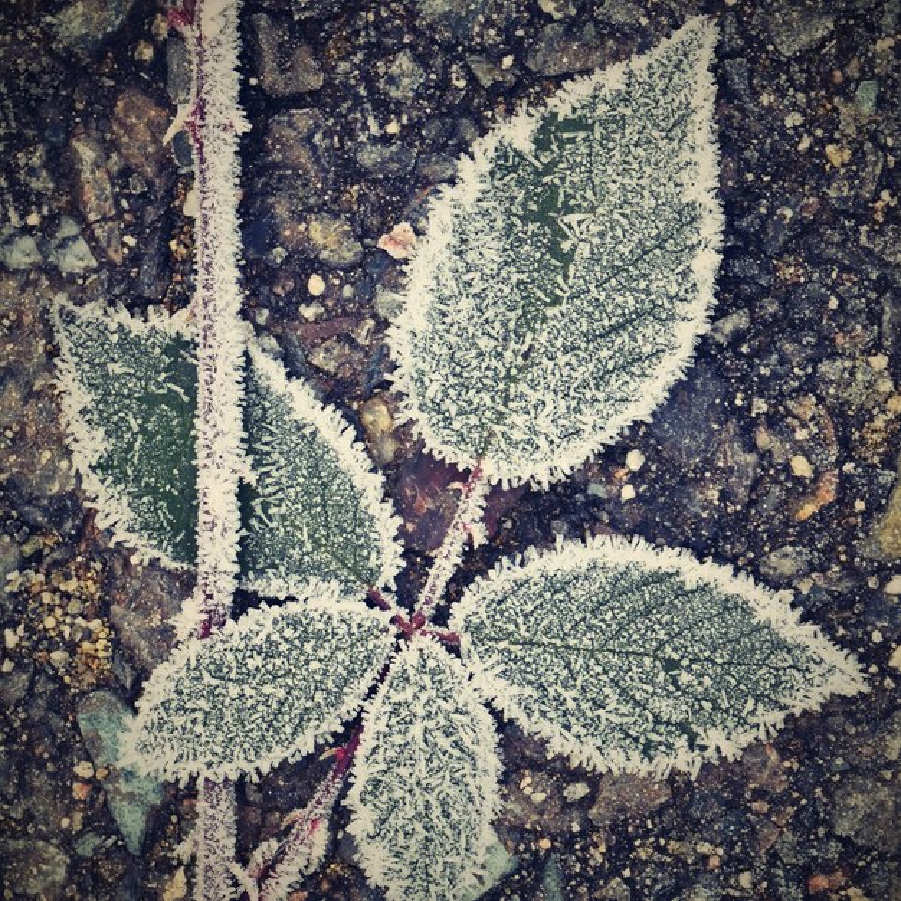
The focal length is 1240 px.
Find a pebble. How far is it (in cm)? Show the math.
Pixel: (105, 757)
Edge pixels: (94, 693), (140, 852)
Apparent span = √((140 − 94)² + (852 − 693)²) = 166 px
True span ≈ 2.0 cm
Depth = focal length × true span ÷ apparent span = 1240 × 2.0 ÷ 166 = 14.9 cm
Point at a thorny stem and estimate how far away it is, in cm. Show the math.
Pixel: (305, 826)
Edge pixels: (261, 900), (361, 727)
Apparent span = √((361 − 261)² + (900 − 727)²) = 200 px
True span ≈ 2.4 cm
Depth = focal length × true span ÷ apparent span = 1240 × 2.4 ÷ 200 = 14.9 cm
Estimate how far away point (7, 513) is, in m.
0.151
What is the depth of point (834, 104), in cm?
14.8
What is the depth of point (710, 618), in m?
0.138
